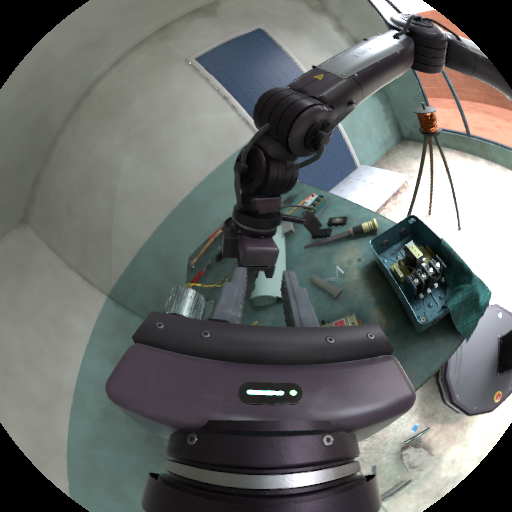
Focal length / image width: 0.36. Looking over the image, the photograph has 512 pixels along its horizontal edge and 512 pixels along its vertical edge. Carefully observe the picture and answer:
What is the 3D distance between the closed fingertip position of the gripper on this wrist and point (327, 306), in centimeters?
32.2

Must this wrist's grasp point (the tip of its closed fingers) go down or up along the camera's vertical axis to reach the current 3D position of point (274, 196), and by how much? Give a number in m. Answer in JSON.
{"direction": "up", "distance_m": 0.100}

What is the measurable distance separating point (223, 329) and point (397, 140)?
3.162 m

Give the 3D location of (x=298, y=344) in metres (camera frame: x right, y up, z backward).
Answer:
(0.016, -0.034, -0.064)

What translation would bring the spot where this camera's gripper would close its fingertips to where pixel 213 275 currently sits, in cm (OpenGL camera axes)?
(-21.4, -7.5, -71.3)

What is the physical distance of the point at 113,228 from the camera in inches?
58.64

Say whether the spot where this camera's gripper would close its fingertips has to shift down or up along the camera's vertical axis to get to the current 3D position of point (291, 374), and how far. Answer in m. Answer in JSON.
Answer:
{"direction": "down", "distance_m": 0.018}

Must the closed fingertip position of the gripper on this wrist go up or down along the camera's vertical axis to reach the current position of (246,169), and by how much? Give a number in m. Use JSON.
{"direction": "up", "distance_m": 0.119}

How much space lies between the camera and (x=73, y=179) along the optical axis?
3.550 feet

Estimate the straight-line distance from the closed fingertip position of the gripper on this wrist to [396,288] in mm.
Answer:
310

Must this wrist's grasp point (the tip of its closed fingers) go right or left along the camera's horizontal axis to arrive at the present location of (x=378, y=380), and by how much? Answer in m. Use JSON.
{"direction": "right", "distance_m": 0.035}

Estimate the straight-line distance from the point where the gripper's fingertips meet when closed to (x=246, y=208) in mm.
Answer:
102

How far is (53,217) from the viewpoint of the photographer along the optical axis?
1139 mm

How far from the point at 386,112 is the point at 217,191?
2515 millimetres

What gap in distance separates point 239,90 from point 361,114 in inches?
57.53

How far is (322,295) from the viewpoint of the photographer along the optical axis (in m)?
0.445

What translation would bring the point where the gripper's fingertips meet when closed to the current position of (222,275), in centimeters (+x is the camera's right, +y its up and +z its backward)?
(-15.9, -6.8, -65.9)

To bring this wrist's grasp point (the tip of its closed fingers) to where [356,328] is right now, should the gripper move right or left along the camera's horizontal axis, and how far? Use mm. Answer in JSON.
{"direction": "right", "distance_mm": 39}

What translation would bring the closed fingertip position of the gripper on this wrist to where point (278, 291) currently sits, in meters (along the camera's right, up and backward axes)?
(0.057, -0.082, -0.357)

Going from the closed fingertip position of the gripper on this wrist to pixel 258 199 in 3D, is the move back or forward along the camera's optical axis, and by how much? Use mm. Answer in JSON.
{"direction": "forward", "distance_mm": 58}
